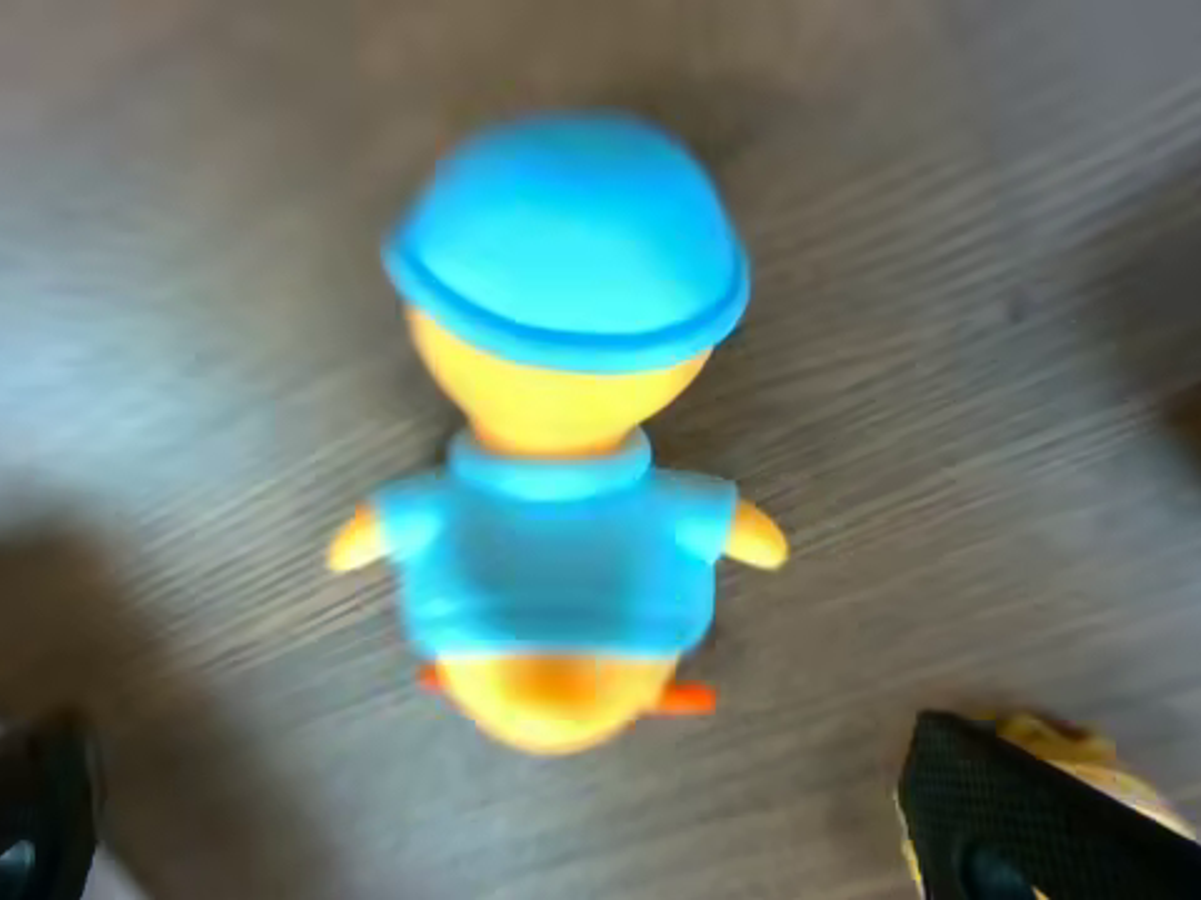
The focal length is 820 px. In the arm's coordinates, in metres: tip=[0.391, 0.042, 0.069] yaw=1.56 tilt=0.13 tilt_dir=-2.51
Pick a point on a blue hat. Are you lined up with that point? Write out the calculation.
Blue hat: pixel (561, 251)
Where the gripper would land: (525, 609)
Offset right in the image ≈ 0.004 m
Offset up in the image ≈ 0.054 m
Image right, in the arm's axes = (cos(yaw), sin(yaw)) = (cos(1.56), sin(1.56)) = (0.011, 1.000)
Image up, in the arm's axes = (-sin(yaw), cos(yaw)) = (-1.000, 0.011)
Move = offset right × image right + offset up × image up = 0.004 × (0.011, 1.000) + 0.054 × (-1.000, 0.011) = (-0.054, 0.005) m
Target = tip + move = (0.391, 0.042) + (-0.054, 0.005) = (0.337, 0.047) m
Length of the move = √((-0.054)² + 0.005²) = 0.054 m
Lined up (within 0.02 m)? 0.054 ≥ 0.02, so no
